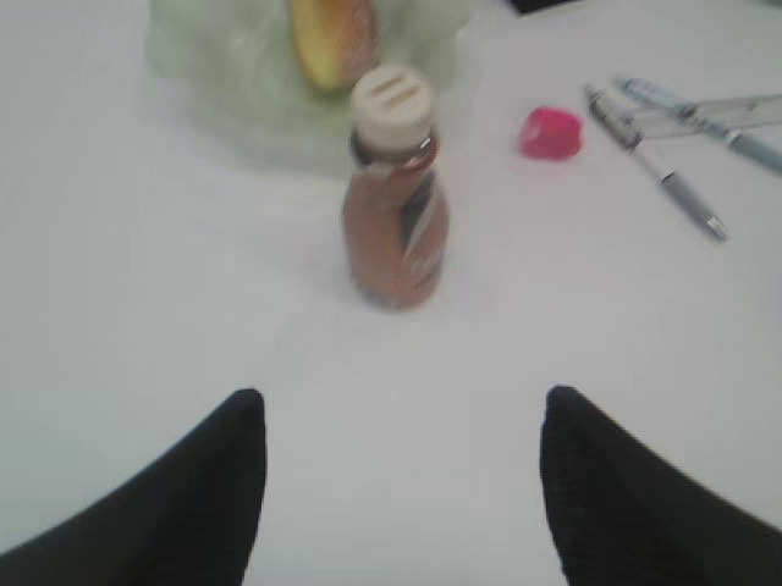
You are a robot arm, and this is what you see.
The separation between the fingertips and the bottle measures 17.0 centimeters.
